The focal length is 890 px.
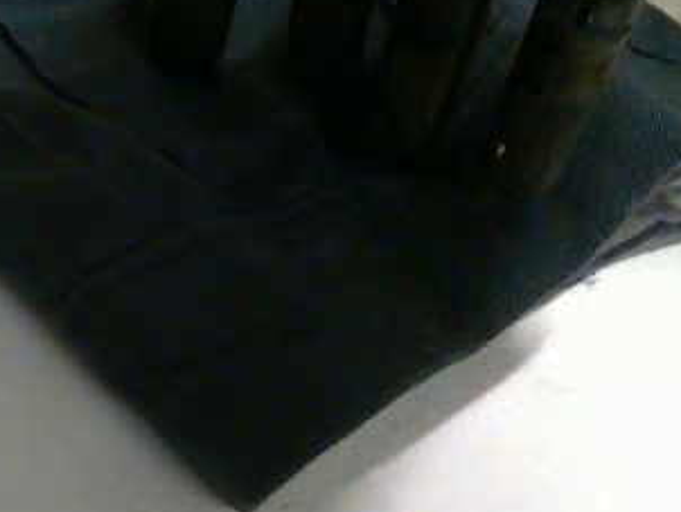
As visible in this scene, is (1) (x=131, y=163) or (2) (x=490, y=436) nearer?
(1) (x=131, y=163)

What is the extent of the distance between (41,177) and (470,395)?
93 mm

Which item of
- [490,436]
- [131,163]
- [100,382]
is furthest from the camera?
[490,436]

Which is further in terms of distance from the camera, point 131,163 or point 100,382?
point 131,163

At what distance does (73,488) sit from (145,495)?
0.010m

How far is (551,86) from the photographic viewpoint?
13.4cm

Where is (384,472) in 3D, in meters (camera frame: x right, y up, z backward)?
(0.007, -0.036, -0.147)

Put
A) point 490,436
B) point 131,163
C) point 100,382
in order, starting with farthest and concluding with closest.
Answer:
point 490,436, point 131,163, point 100,382

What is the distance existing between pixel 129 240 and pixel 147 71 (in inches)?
1.77

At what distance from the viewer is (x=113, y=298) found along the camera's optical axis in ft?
0.428

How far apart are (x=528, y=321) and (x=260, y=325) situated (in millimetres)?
93

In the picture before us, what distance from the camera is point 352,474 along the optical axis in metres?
0.143

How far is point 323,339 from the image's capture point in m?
0.149

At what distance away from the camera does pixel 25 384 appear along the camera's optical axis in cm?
11.6

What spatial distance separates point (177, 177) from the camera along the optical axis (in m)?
0.150

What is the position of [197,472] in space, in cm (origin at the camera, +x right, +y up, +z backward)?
(-2.0, -3.1, -12.3)

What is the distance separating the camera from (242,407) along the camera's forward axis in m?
0.135

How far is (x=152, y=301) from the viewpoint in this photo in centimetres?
13.4

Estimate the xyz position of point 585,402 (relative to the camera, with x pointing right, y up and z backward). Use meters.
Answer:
(0.052, -0.032, -0.204)

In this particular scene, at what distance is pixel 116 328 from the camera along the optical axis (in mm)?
130

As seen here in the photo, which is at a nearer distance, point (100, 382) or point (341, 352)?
point (100, 382)
